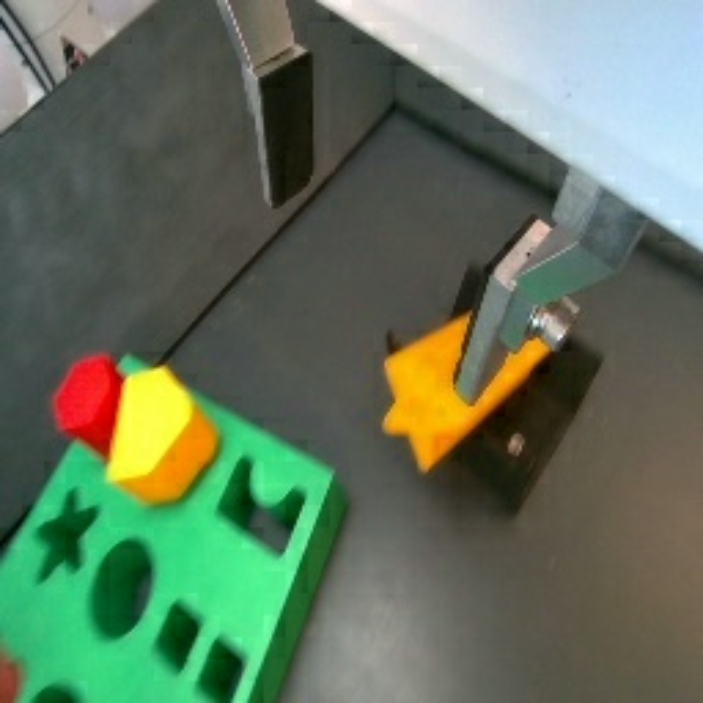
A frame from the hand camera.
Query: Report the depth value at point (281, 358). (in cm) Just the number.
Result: 42
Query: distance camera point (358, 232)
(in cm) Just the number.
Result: 47
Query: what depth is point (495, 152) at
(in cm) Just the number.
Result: 46
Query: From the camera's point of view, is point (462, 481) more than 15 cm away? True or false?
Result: true
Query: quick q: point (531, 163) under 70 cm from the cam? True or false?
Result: true
